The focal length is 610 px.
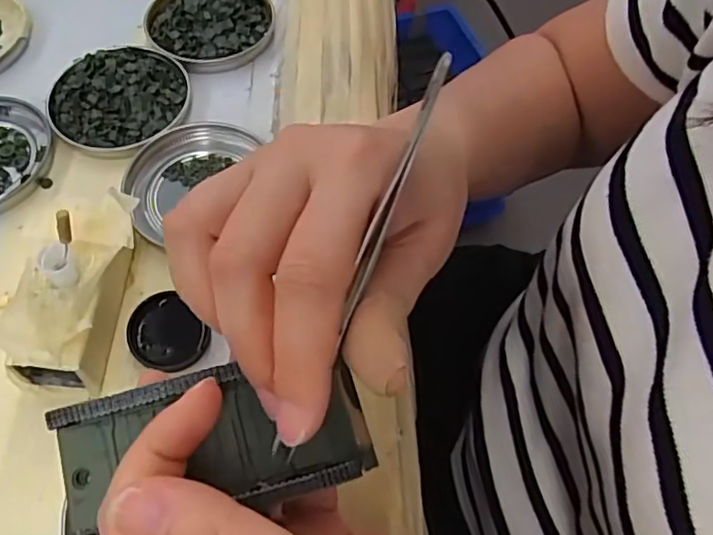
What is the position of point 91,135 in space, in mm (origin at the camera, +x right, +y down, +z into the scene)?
(-143, -71, 306)

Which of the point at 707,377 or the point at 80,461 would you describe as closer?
the point at 80,461

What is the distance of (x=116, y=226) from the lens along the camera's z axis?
24.9 cm

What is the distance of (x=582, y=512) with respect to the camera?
288mm

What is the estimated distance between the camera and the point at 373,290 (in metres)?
0.17

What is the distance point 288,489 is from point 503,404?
19.0 centimetres

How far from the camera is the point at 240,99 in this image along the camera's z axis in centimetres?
33.7

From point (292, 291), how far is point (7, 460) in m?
0.16

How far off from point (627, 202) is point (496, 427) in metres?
0.15

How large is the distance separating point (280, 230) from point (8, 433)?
16.1cm

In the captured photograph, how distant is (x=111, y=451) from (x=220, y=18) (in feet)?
0.88

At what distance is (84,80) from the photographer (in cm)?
31.2

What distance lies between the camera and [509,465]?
0.33 metres

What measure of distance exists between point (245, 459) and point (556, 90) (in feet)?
0.90

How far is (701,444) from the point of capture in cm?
21.0

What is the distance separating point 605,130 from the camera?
39.1 centimetres

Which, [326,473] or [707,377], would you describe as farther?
[707,377]

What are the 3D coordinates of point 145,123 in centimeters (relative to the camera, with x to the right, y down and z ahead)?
(-11.6, -7.9, 31.3)

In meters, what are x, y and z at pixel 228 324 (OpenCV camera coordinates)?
(-0.037, 0.016, 0.171)

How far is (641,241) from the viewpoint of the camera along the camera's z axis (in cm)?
24.8

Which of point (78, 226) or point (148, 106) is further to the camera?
point (148, 106)

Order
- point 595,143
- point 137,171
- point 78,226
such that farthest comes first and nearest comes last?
point 595,143 → point 137,171 → point 78,226

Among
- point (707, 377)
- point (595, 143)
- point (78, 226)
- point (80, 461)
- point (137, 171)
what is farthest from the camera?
point (595, 143)
